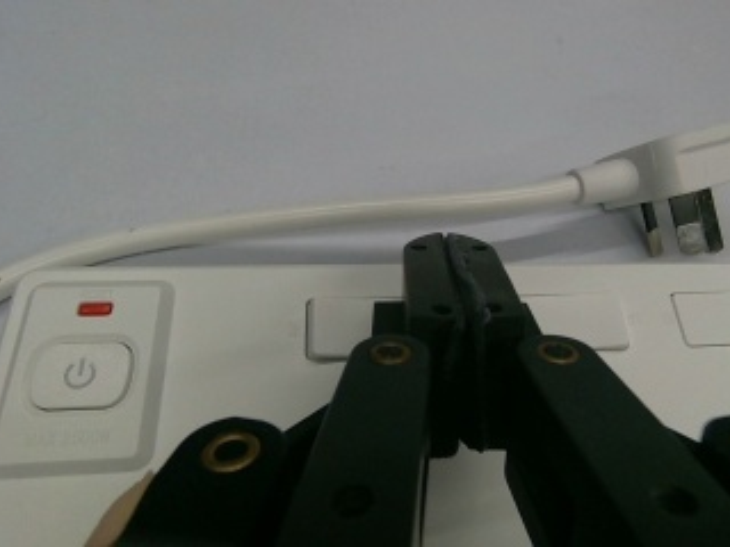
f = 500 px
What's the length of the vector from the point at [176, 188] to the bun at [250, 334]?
I can't see the bun here.
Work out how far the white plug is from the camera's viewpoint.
Its depth is about 4.8 inches.
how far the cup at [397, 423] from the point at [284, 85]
This photo doesn't show any cup.
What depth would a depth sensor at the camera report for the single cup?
The camera can't see the single cup from here.
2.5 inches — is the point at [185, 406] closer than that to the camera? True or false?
false
